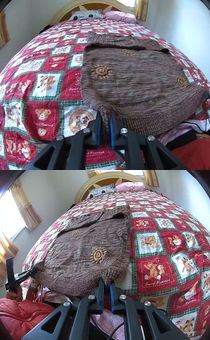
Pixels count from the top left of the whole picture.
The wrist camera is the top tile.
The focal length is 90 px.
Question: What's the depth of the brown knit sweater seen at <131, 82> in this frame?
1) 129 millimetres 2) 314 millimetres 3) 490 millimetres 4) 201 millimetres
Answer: 4

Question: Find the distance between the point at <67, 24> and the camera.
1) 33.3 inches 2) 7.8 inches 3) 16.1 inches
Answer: 1

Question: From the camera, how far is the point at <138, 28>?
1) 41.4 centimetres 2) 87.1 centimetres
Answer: 2

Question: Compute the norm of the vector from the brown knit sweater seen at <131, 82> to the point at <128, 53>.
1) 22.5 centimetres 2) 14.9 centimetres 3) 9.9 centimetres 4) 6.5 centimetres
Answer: 2

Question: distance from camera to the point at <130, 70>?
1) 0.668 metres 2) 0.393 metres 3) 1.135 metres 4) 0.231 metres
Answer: 4

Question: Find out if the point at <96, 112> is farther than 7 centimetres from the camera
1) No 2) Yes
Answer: 2

